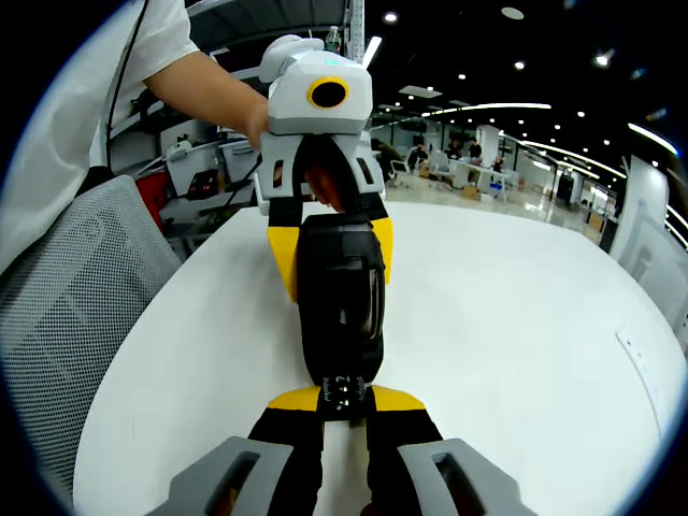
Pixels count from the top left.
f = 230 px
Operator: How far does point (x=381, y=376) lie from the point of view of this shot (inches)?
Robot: Close to 5.5 inches.
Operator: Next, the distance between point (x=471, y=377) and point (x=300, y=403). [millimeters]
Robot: approx 120 millimeters
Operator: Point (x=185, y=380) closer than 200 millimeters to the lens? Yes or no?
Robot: Yes
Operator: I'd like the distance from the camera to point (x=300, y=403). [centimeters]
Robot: Looks like 8.4 centimeters.
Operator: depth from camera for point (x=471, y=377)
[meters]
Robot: 0.132 meters, roughly.
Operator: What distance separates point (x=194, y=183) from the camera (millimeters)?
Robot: Around 975 millimeters.
